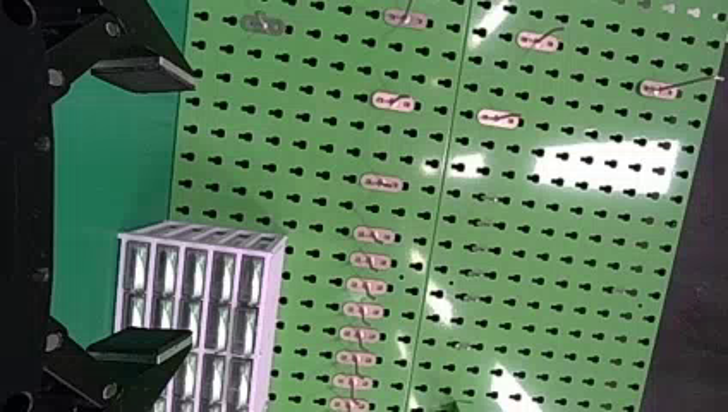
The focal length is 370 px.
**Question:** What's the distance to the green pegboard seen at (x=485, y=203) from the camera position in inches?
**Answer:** 27.5 in, roughly.

